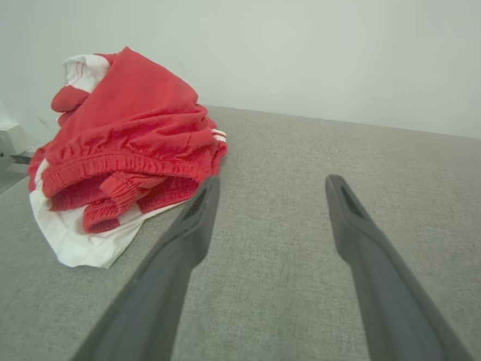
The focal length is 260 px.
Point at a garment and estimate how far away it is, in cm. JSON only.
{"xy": [130, 155], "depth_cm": 22.3}
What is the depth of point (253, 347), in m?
0.168
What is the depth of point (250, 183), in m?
0.288
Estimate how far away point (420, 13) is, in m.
0.517
